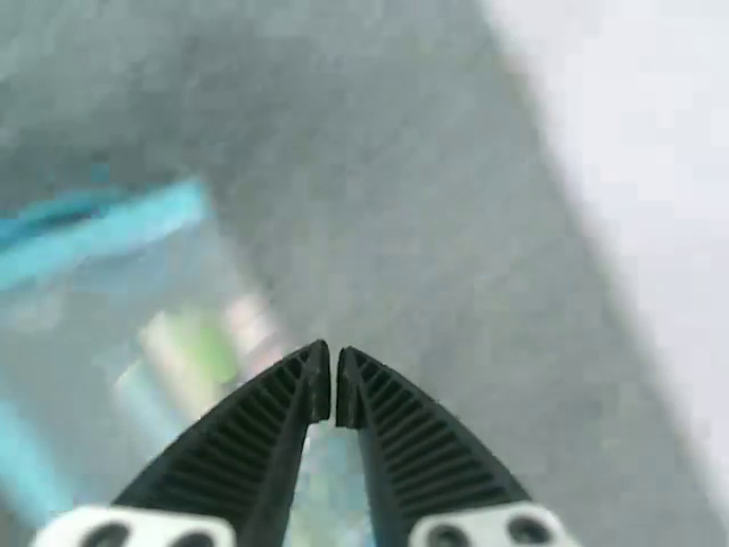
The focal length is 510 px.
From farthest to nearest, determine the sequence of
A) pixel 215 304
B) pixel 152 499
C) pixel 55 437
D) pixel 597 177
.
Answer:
pixel 597 177 > pixel 215 304 > pixel 55 437 > pixel 152 499

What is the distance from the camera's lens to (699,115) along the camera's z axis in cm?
35.3

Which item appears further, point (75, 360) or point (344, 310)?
point (344, 310)

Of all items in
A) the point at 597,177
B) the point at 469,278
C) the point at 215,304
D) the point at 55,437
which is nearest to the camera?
the point at 55,437

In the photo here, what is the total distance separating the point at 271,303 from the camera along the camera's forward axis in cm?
27.3

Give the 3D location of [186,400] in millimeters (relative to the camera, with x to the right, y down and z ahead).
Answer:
(-89, 60, 243)

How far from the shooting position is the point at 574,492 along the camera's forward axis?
0.374 metres

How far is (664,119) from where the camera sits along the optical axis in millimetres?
371

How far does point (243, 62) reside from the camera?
29.1 centimetres

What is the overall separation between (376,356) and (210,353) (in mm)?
97

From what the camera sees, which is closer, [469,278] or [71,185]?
[71,185]

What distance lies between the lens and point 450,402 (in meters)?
0.328

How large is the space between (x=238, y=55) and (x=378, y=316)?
169mm

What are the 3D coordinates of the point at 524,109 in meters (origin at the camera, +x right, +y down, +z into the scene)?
(0.120, -0.133, 0.417)

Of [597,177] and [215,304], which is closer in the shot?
[215,304]

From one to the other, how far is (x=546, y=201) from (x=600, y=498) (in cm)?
23.1

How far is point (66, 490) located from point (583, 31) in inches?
16.81

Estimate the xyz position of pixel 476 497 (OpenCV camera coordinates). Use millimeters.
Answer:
(16, 36, 83)

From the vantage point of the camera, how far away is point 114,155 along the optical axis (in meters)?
0.244

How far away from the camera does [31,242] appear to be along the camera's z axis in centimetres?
22.1

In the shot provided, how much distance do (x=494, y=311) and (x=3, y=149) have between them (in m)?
0.294

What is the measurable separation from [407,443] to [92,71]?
24.3cm

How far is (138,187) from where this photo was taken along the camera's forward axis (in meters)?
0.248
